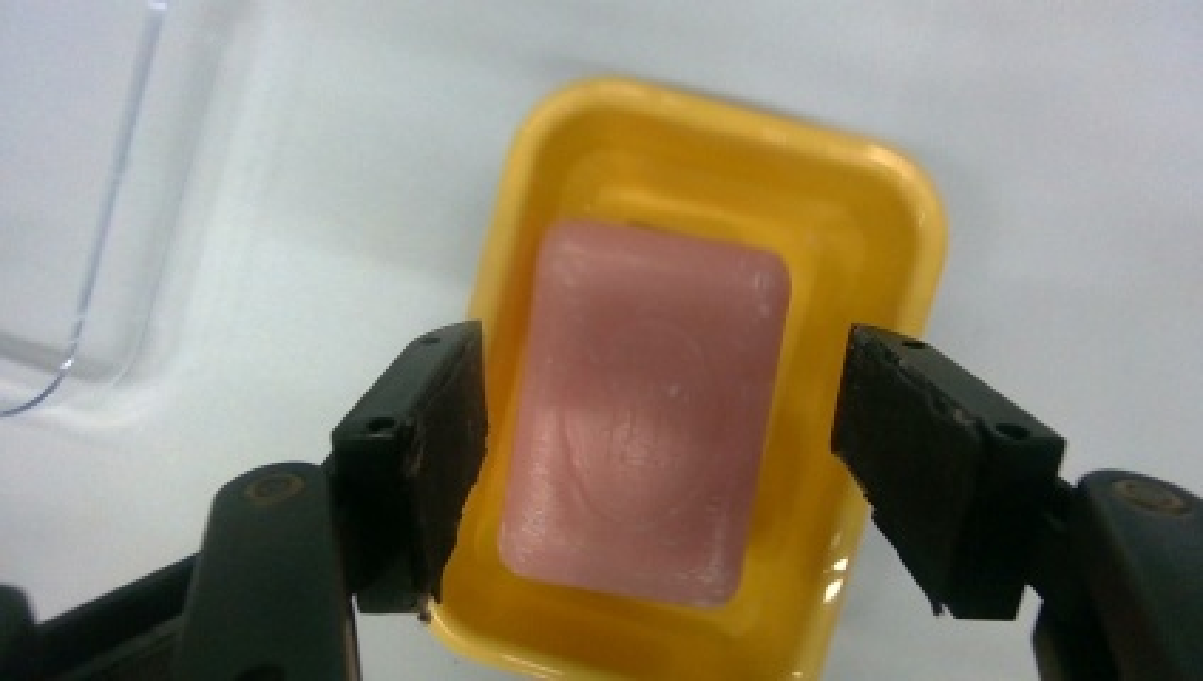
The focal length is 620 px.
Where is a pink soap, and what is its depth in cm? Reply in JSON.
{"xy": [656, 305], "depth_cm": 12.3}
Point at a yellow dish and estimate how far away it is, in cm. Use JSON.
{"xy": [636, 151], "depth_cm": 14.2}
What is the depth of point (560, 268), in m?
0.12
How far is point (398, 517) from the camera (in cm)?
6.9
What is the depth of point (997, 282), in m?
0.16
